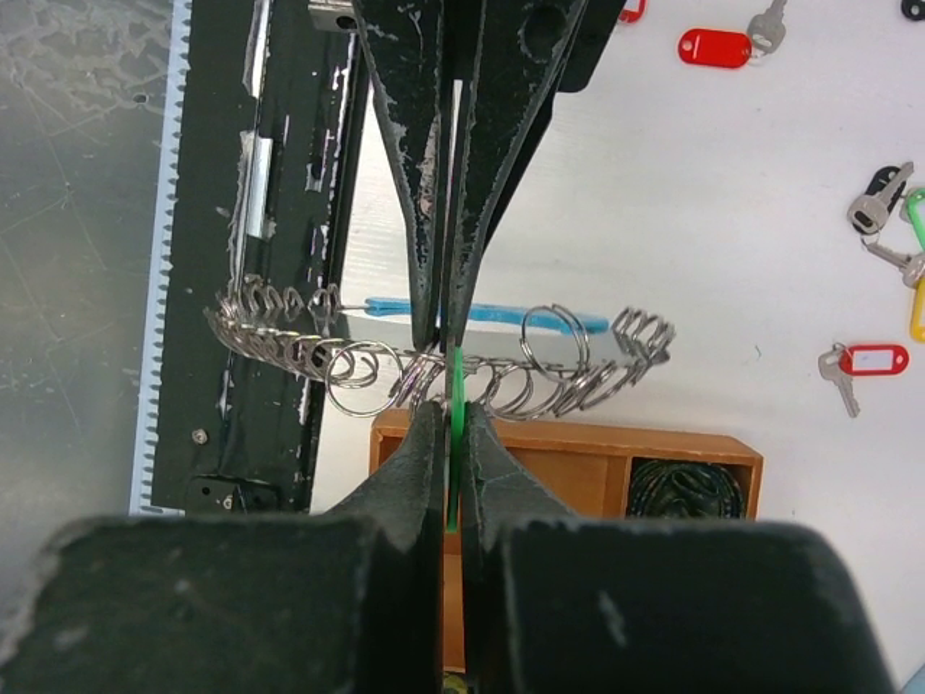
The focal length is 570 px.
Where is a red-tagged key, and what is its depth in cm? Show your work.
Pixel: (701, 46)
Edge pixels: (678, 44), (750, 52)
Span in pixels = sqrt((750 - 678)^2 + (52 - 44)^2) = 72 px
Actual span ≈ 4.8 cm
Distance = focal length * actual span / span in pixels = 570 * 4.8 / 72 = 38.0 cm
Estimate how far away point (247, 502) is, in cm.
42.6
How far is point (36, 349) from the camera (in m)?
0.42
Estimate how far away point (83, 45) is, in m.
0.39
